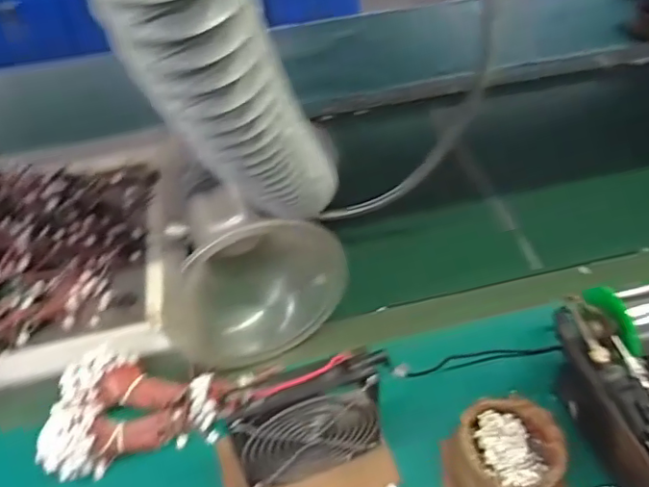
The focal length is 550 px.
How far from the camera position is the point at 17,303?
0.624m

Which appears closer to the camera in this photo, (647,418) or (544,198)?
(647,418)

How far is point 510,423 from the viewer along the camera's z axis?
0.497 metres

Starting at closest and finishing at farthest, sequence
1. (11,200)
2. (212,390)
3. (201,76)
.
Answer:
(201,76) → (212,390) → (11,200)

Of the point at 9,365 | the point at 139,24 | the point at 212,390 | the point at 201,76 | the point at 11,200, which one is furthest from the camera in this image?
the point at 11,200

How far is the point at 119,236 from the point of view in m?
0.723

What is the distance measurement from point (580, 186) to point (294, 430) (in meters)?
0.520

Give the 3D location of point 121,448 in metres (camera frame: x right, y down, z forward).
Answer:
(-0.180, 0.182, 0.502)

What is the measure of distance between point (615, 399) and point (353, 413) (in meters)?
0.203

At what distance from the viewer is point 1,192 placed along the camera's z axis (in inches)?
28.30

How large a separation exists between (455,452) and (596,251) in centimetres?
40.6

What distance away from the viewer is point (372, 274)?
0.982 meters

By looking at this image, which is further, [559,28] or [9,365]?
[559,28]

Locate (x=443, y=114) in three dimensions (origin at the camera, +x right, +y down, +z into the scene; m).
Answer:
(0.198, -0.214, 0.905)

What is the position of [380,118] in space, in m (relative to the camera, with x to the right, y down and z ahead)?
(0.096, -0.214, 0.939)

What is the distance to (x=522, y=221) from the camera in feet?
2.709

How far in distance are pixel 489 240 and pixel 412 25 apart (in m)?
0.373

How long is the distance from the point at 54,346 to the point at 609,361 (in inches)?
21.40

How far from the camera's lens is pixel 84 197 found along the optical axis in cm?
78.9

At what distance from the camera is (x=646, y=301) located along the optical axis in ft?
1.528

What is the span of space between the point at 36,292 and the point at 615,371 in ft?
1.898

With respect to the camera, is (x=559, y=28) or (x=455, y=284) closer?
(x=455, y=284)

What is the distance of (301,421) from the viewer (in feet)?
1.443
